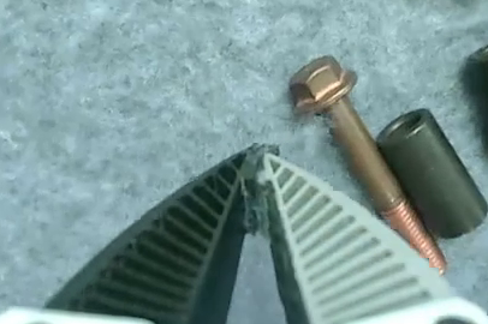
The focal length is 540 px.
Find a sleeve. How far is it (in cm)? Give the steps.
Location: (434, 172)
Edge pixels: (396, 118), (468, 232)
Span in the image = √((468 - 396)² + (232 - 118)²) = 135 px
True span ≈ 3.7 cm
Depth = focal length · true span / span in the image = 540 · 3.7 / 135 = 14.8 cm
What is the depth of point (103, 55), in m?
0.15
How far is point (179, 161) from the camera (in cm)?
15.8
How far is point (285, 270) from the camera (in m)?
0.10
